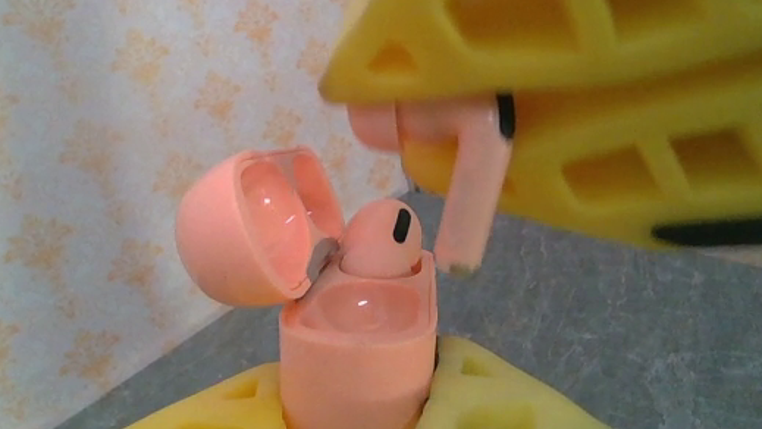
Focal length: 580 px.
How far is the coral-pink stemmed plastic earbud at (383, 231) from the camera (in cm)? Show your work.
Real size ~ 1.2 cm
Edges: (379, 278), (386, 201)
Apparent size = sqrt((386 - 379)**2 + (278 - 201)**2) = 77 px
Distance from the camera = focal length * real size / apparent size = 580 * 1.2 / 77 = 9.0 cm
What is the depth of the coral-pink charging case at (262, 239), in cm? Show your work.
Real size ~ 2.0 cm
Edges: (235, 156), (283, 301)
Apparent size = sqrt((283 - 235)**2 + (301 - 156)**2) = 153 px
Distance from the camera = focal length * real size / apparent size = 580 * 2.0 / 153 = 7.6 cm
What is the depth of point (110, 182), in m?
0.546
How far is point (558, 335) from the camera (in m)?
0.503
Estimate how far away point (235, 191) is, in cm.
7.0
